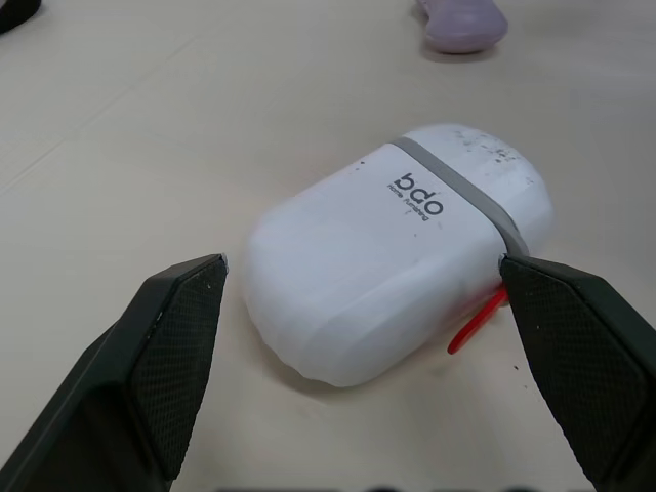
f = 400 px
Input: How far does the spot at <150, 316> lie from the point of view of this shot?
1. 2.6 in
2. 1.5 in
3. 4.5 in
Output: 1. 2.6 in
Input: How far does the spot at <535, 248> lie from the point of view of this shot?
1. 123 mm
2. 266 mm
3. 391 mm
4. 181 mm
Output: 1. 123 mm
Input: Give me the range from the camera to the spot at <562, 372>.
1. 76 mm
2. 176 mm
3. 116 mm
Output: 1. 76 mm
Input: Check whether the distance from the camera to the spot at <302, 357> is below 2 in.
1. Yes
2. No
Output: 2. No
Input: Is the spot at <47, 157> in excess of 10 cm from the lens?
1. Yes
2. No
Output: 1. Yes
